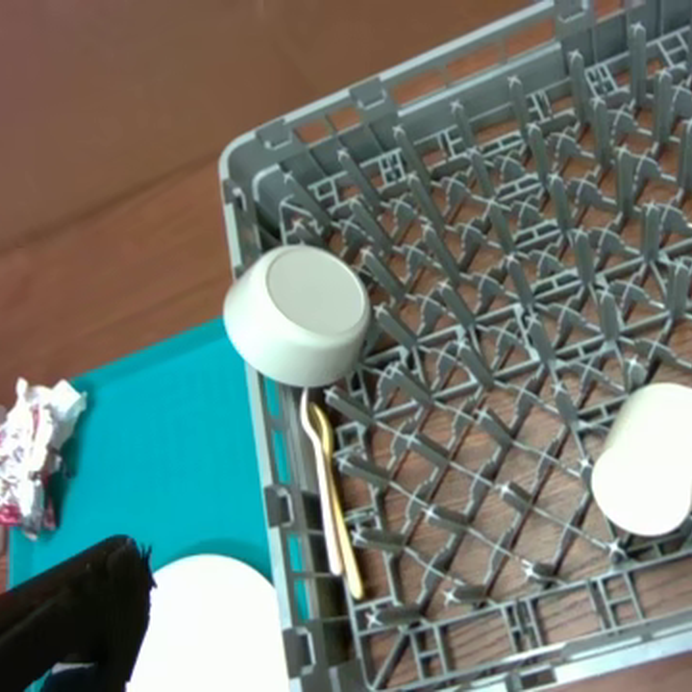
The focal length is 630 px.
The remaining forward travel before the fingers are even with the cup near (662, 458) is 8.7 in.
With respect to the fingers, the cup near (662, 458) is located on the right.
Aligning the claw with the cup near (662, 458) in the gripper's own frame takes 4.9 in right and 5.2 in down.
